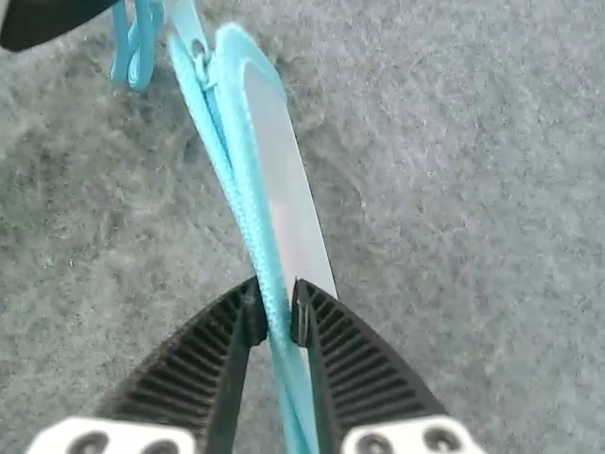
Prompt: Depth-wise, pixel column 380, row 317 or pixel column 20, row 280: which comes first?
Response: pixel column 20, row 280

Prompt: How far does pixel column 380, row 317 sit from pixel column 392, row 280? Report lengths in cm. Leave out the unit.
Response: 2.3

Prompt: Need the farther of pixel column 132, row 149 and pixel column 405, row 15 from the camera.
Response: pixel column 405, row 15

